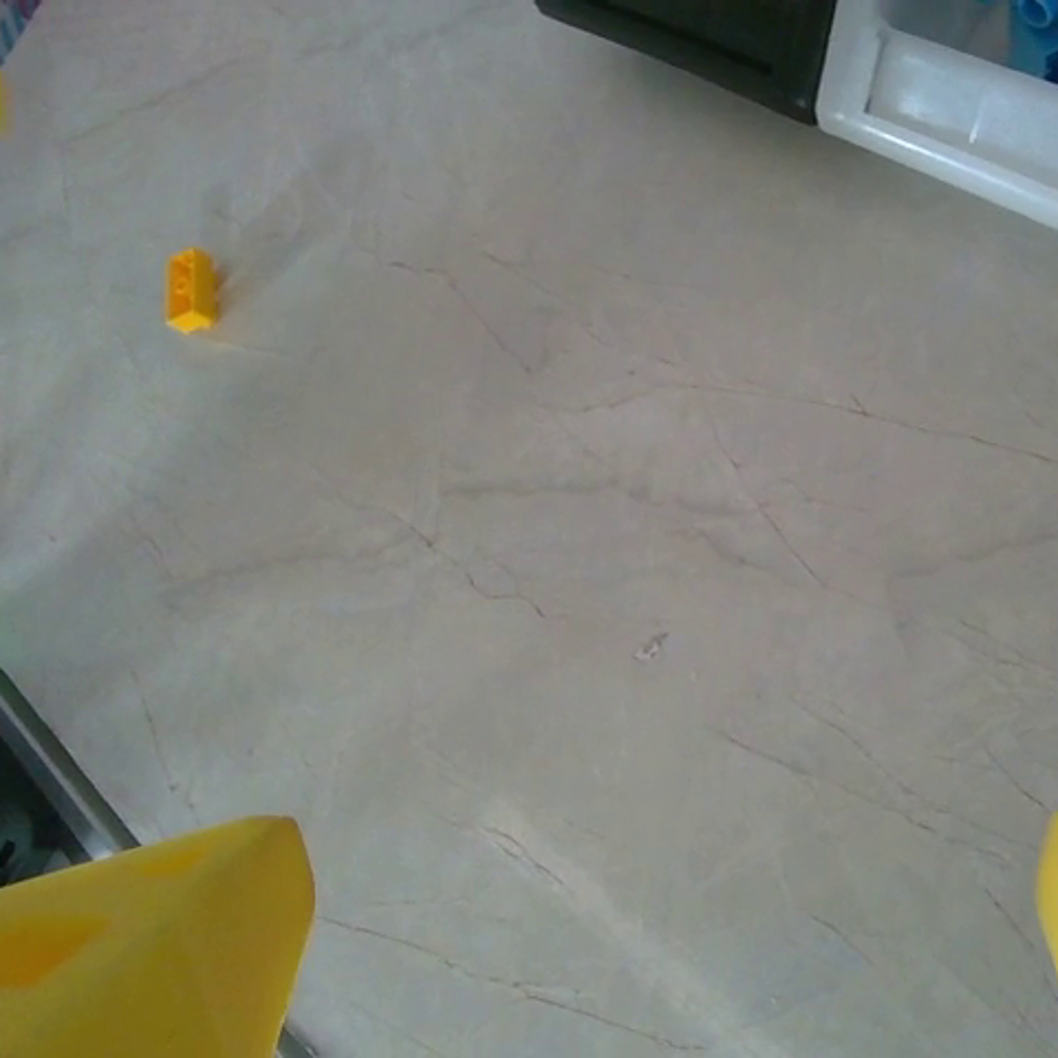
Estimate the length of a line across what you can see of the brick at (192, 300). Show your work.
Actual size ≈ 3.5 cm
Edge pixels: (192, 250), (192, 331)
Apparent size = 331 − 250 = 81 px
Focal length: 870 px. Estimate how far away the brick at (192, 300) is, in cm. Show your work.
Distance from the camera = focal length × actual size ÷ apparent size = 870 × 3.5 ÷ 81 = 37.6 cm
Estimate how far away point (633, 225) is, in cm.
29.1
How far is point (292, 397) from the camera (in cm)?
33.3
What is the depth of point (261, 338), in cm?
34.7
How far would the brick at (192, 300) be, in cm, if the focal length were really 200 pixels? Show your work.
Distance from the camera = focal length × actual size ÷ apparent size = 200 × 3.5 ÷ 81 = 8.6 cm
